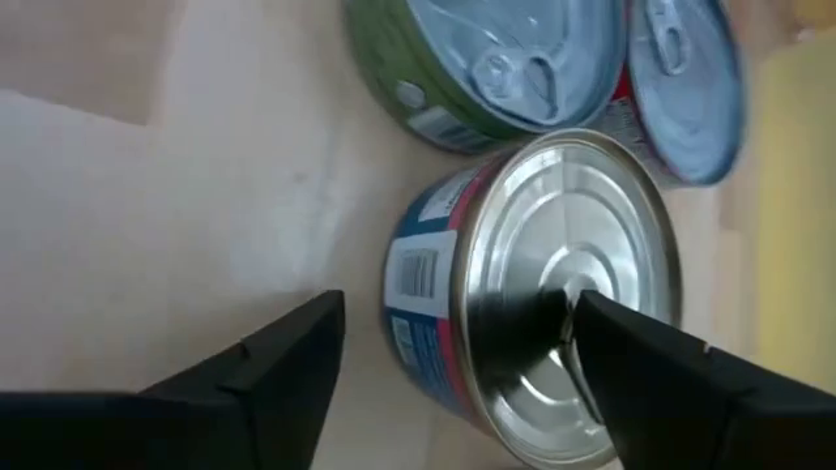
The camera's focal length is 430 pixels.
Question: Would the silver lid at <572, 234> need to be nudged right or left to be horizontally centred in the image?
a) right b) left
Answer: b

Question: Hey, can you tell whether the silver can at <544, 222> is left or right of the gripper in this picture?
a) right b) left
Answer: a

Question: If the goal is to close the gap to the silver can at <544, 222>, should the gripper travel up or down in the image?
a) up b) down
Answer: a

